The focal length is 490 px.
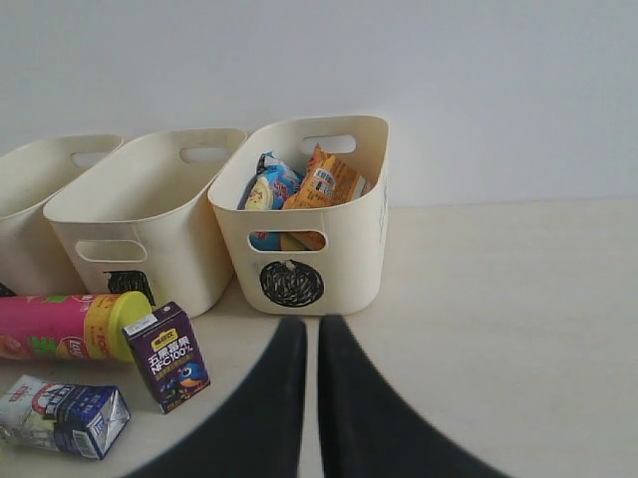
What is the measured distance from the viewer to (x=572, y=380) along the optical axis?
1.375ft

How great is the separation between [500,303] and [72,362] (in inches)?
17.96

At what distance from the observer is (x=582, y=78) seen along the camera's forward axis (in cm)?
57.3

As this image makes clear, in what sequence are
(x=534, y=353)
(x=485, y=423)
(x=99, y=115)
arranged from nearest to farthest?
(x=485, y=423) → (x=534, y=353) → (x=99, y=115)

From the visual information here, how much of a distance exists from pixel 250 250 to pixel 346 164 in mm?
190

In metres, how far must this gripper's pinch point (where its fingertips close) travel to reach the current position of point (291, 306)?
0.41

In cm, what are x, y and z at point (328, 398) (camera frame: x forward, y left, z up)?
(8.7, -0.2, -3.2)

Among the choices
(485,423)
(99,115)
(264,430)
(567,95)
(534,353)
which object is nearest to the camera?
(264,430)

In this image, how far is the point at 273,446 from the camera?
0.07 metres

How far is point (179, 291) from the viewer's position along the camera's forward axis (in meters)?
0.53

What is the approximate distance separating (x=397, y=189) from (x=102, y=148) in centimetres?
43.3

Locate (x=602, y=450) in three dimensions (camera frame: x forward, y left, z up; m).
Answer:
(0.364, -0.210, -0.172)

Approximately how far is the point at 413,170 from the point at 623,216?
0.26 metres

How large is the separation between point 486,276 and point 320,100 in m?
0.30

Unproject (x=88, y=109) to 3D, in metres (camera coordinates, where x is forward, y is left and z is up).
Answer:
(0.706, 0.326, 0.155)

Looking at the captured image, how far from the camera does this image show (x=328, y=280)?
49.5 centimetres

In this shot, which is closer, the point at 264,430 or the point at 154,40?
the point at 264,430

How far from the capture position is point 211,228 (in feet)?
1.73

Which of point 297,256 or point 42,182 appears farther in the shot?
point 42,182

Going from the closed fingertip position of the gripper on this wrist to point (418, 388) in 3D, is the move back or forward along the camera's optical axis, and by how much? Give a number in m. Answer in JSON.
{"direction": "forward", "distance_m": 0.315}

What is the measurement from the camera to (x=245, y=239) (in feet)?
1.59

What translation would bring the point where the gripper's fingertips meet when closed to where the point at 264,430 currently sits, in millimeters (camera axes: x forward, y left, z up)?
(-51, 7, 2)

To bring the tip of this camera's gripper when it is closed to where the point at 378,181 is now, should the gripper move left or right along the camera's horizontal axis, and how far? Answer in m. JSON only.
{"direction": "right", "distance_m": 0.060}

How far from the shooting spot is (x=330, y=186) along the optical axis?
573 mm

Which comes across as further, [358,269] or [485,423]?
[358,269]

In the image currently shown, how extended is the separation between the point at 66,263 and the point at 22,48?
0.32m

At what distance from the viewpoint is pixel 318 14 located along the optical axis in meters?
0.58
